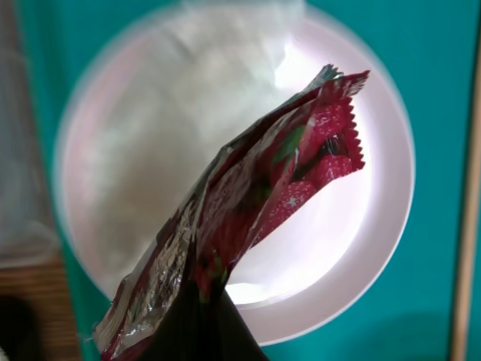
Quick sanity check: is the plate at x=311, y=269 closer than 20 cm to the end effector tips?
yep

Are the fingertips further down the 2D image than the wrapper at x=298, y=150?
yep

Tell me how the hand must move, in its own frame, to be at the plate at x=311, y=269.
right 67 mm, down 67 mm, forward 88 mm

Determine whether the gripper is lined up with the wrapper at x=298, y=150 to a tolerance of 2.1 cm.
nope

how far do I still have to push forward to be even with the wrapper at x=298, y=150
~14 mm

